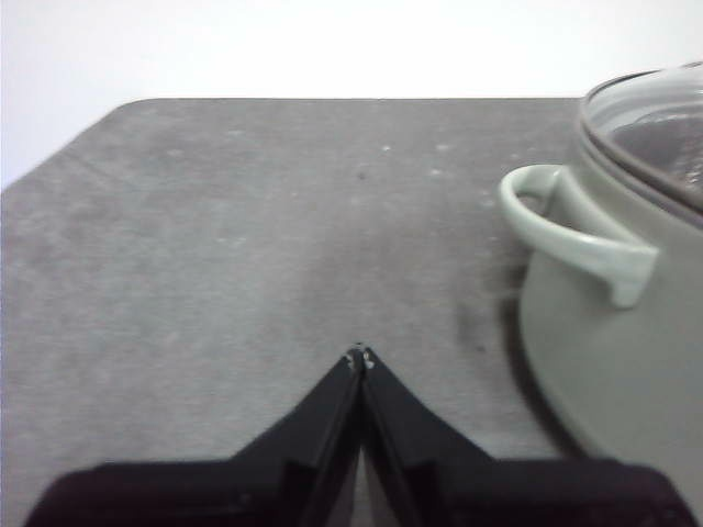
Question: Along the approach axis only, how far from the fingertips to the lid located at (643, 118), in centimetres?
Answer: 16.2

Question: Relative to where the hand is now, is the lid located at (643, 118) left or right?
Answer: right

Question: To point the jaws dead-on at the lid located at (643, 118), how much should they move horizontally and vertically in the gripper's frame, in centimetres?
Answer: 15.0 to the right, 5.1 up

